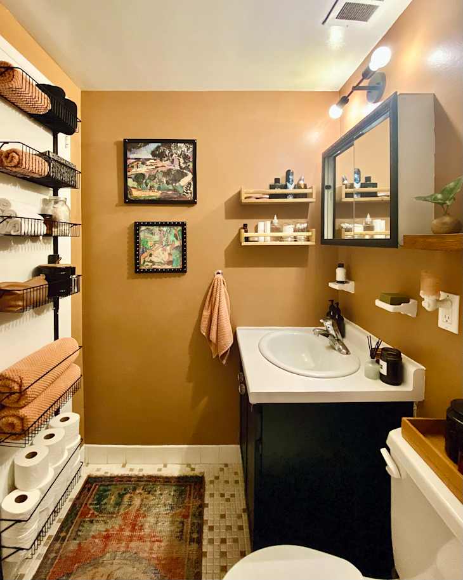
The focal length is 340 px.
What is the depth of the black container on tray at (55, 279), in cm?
175.5
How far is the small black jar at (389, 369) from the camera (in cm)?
145.1
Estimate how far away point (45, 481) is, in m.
1.611
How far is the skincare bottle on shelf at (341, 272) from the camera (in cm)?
209.4
